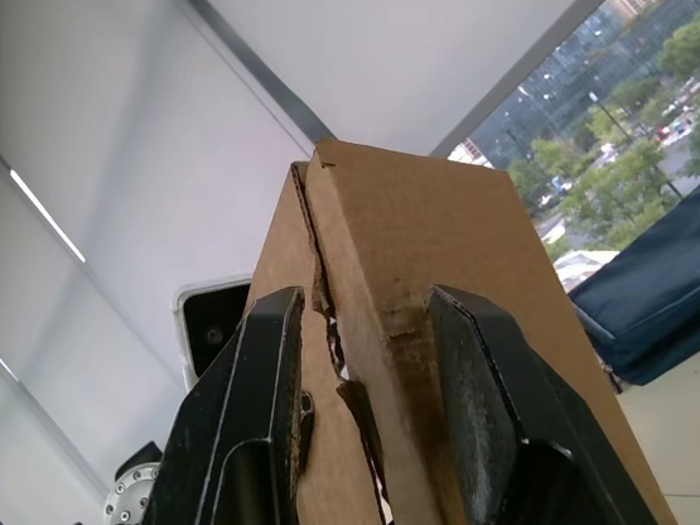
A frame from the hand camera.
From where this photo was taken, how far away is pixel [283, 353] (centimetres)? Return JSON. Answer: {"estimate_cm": 7.2}
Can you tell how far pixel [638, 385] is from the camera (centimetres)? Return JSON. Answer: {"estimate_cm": 46.4}
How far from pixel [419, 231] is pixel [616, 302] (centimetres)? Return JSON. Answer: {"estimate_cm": 46.3}
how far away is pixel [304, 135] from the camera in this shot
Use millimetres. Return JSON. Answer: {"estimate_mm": 1177}
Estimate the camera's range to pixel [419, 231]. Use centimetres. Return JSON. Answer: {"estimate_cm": 11.6}
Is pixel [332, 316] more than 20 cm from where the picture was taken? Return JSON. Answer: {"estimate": false}
